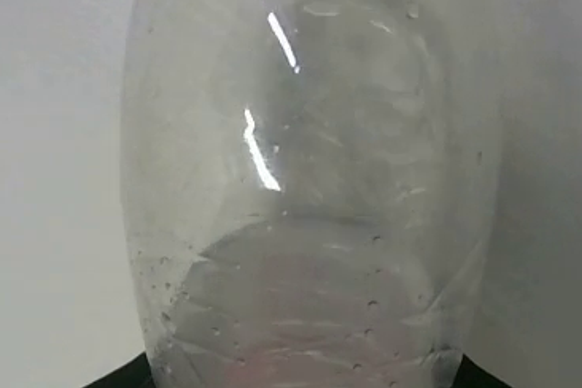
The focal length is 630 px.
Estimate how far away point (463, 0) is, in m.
0.112
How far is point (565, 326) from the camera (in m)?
0.148
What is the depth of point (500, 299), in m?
0.147
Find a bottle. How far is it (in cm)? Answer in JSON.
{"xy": [352, 255], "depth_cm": 8.8}
